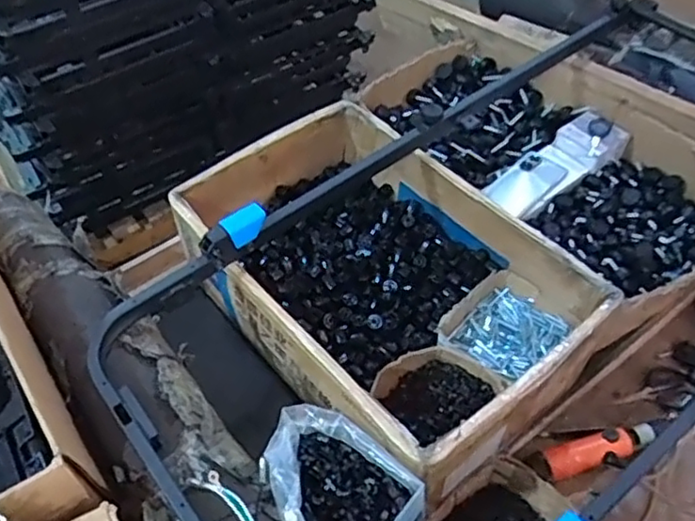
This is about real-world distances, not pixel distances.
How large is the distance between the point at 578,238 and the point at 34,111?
4.078 ft

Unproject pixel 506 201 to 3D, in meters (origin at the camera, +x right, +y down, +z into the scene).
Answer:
(0.267, -0.099, 1.116)

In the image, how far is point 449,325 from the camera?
34.71 inches

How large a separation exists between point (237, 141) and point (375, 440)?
1.546 metres

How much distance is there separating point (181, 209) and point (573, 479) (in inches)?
25.24

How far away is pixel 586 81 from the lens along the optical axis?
1.116 m

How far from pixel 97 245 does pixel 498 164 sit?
1221 mm

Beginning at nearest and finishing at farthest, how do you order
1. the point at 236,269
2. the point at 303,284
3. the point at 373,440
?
the point at 373,440 < the point at 236,269 < the point at 303,284

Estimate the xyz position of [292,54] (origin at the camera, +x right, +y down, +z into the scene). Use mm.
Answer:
(-203, -762, 2386)

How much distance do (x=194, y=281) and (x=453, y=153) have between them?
1.882 ft

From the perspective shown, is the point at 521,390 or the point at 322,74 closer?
the point at 521,390

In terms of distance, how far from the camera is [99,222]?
1.884 meters

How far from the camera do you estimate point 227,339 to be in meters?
1.005

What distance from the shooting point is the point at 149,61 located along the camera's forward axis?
1.749 m

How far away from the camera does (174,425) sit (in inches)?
26.51

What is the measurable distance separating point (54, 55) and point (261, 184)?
76.1 cm

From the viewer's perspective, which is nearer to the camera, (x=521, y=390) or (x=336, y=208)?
(x=521, y=390)

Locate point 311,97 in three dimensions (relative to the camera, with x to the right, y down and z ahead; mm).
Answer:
(-122, -553, 2194)

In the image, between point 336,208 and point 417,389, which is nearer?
point 417,389

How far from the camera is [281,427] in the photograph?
68.9 centimetres

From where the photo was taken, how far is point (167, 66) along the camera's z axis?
1.777 meters

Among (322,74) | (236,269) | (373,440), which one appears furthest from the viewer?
(322,74)

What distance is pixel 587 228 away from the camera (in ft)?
3.351
